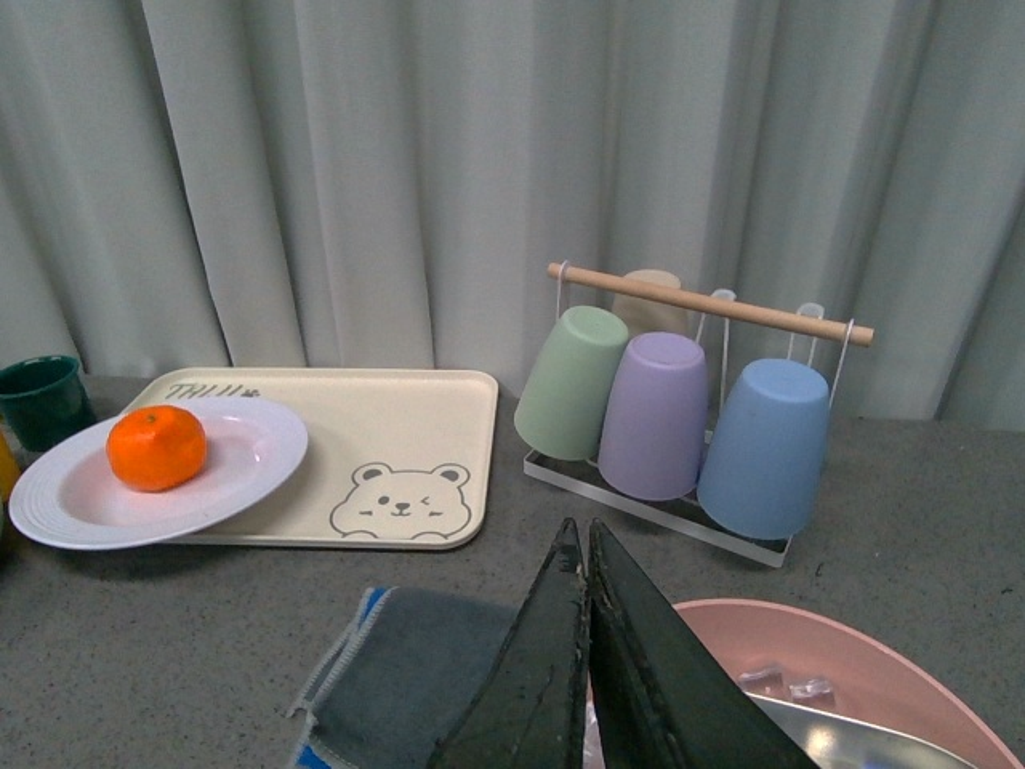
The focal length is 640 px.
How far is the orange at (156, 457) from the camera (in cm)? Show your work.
Actual size ≈ 7.2 cm
Edges: (156, 406), (156, 491)
Size in pixels = 491 - 406 = 85 px
Depth = focal length · actual size / size in pixels = 640 · 7.2 / 85 = 54.2 cm
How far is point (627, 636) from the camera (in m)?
0.074
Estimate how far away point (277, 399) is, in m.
0.689
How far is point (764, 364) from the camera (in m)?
0.418
